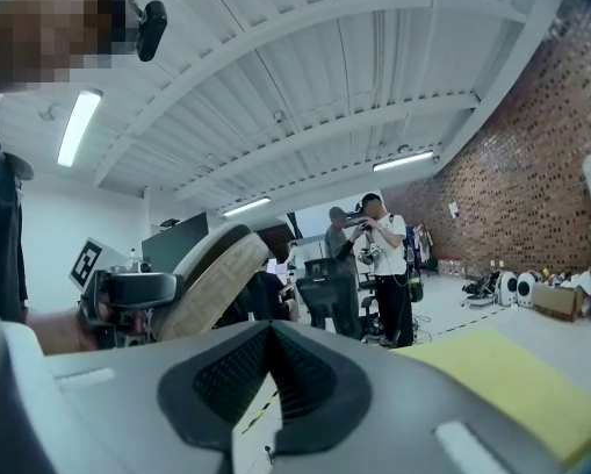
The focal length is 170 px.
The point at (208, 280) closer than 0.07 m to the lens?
no
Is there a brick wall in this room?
Yes, there is a brick wall on the right side.
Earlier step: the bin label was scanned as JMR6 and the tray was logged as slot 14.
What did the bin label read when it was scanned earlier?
It read JMR6.
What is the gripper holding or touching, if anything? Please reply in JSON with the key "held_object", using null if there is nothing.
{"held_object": null}
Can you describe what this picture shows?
A wide-angle view of a bright workshop-like room with a white beamed ceiling, a brick wall, people standing near office chairs, and a grey device with a black gripper part in the foreground.
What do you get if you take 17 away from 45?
Taking 17 away from 45 leaves 28.
